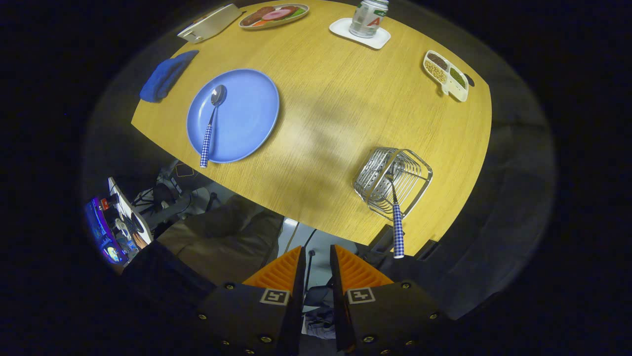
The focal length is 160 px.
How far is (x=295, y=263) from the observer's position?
4.30 inches

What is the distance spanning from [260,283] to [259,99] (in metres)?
0.310

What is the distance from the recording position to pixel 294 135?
0.273m

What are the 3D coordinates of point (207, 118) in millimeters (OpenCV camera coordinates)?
(-230, -155, 249)

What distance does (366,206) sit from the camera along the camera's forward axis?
12.40 inches

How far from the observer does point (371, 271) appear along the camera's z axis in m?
0.092

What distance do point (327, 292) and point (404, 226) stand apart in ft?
2.262

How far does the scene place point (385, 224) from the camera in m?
0.331

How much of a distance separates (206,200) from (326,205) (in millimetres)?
1160

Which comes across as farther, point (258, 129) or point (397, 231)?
point (258, 129)

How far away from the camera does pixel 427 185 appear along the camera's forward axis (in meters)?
0.195

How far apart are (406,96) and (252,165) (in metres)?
0.348

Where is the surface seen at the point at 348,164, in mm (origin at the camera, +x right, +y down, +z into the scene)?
(53, -42, 290)

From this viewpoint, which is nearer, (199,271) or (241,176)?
(199,271)

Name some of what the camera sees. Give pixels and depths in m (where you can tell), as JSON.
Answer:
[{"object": "spoon", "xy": [211, 123], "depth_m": 0.240}, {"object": "blue plate", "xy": [242, 116], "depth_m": 0.254}, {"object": "divided snack dish", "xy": [446, 75]}, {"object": "wooden table", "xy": [335, 109], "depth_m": 0.260}, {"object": "blue cloth", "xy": [165, 76]}, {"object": "white box", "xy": [210, 23]}]

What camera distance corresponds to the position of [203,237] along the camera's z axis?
286mm

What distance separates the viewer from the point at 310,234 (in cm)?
116.3

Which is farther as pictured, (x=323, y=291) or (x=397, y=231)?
(x=323, y=291)
